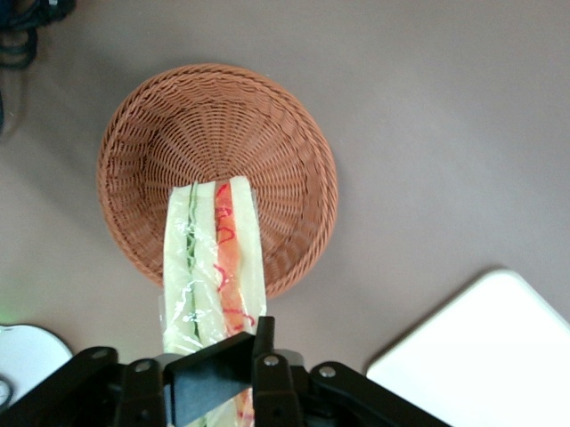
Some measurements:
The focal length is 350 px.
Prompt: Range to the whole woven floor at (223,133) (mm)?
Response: 428 mm

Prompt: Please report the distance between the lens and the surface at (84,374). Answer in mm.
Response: 99 mm

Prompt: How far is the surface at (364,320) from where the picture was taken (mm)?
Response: 494 mm

